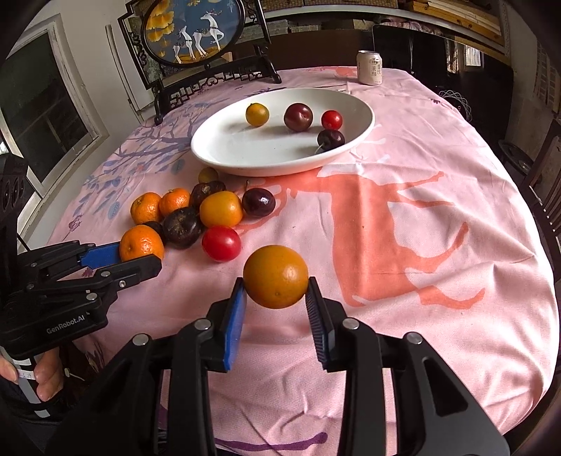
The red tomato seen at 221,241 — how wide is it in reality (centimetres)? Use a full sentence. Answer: The breadth of the red tomato seen at 221,241 is about 3.2 centimetres.
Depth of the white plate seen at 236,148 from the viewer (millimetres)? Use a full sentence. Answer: The distance from the camera to the white plate seen at 236,148 is 280 millimetres.
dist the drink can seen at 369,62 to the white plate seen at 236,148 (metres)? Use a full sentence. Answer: The distance from the drink can seen at 369,62 to the white plate seen at 236,148 is 0.397 metres.
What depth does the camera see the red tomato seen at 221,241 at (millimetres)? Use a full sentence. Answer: In this image, the depth of the red tomato seen at 221,241 is roughly 162 millimetres.
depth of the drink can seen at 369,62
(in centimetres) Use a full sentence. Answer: The drink can seen at 369,62 sits 36.0 centimetres from the camera.
